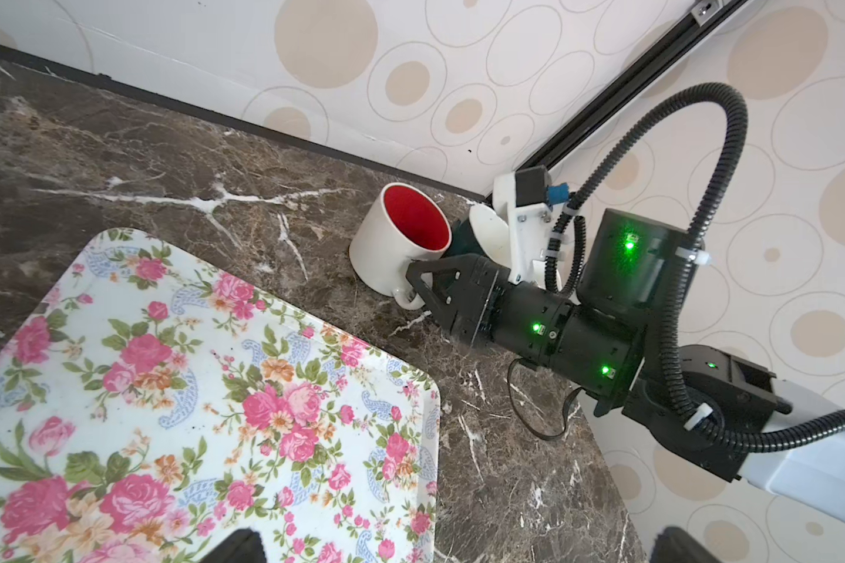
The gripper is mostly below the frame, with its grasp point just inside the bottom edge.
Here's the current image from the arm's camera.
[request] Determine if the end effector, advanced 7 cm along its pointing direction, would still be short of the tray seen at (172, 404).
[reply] Yep.
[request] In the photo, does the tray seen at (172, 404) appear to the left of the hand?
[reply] Yep.
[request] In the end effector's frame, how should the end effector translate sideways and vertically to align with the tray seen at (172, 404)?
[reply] 18.3 cm left and 6.8 cm down.
